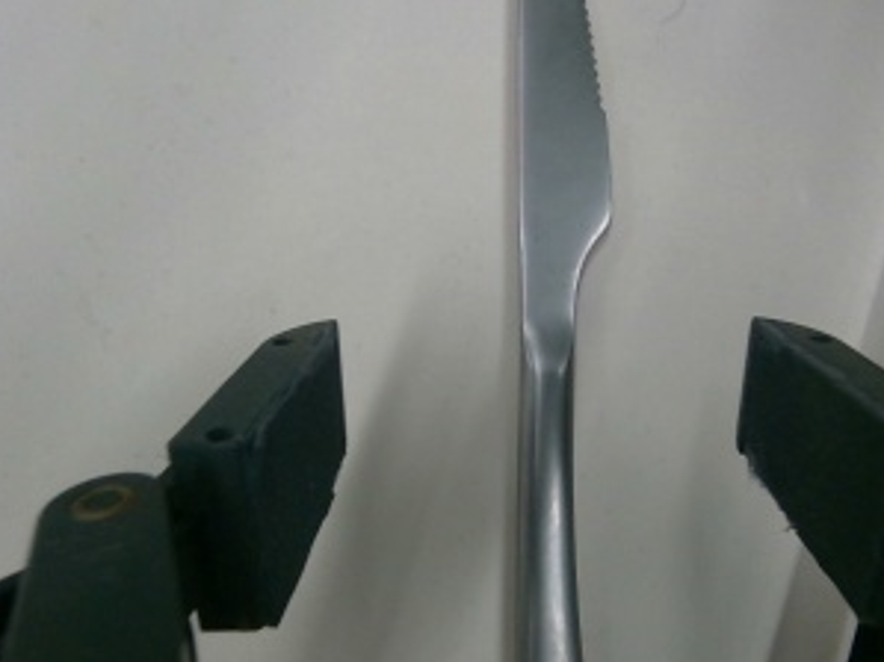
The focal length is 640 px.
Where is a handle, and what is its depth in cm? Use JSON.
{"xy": [548, 619], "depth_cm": 13.4}
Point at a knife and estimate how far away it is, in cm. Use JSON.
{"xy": [566, 164], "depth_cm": 14.9}
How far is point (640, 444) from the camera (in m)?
0.14
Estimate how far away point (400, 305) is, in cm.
13.9
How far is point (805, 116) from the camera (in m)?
0.16
